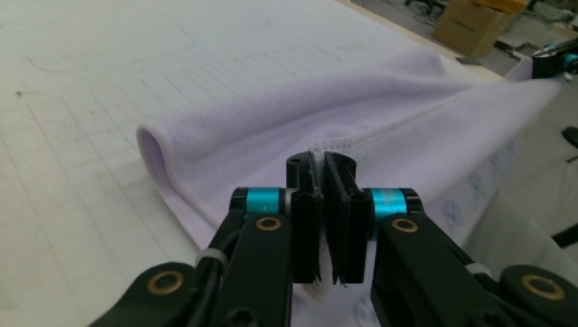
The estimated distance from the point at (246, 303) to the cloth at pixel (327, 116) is 21.8 cm.
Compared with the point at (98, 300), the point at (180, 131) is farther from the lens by 4.2 cm.
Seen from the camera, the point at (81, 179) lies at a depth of 17.1 cm.
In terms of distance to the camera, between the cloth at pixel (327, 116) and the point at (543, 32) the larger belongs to the point at (543, 32).
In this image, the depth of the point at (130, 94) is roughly 23.4 cm.
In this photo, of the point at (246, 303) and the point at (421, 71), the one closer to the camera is the point at (246, 303).
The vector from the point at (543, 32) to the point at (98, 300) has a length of 435.2 cm.
